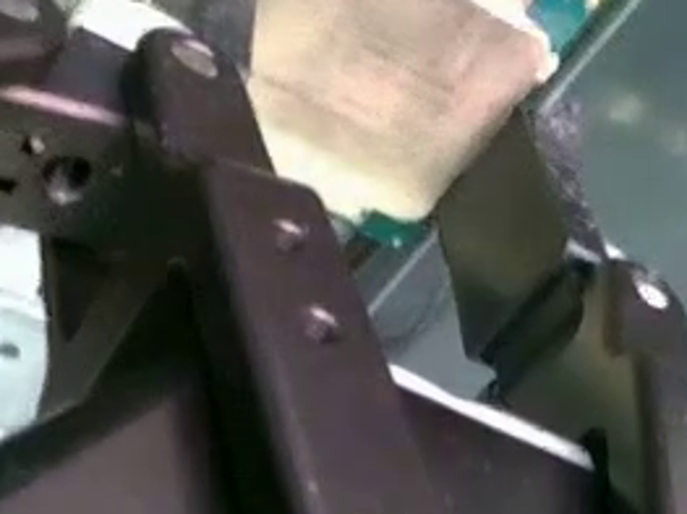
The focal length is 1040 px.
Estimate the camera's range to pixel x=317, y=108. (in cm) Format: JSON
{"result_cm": 14.8}
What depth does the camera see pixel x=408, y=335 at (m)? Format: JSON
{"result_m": 0.354}
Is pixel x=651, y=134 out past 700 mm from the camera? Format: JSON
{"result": false}
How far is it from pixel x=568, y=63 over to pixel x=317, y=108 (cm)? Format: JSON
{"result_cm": 19.7}
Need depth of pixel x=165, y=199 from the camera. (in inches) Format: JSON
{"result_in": 3.7}
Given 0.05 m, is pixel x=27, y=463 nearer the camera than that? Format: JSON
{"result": false}
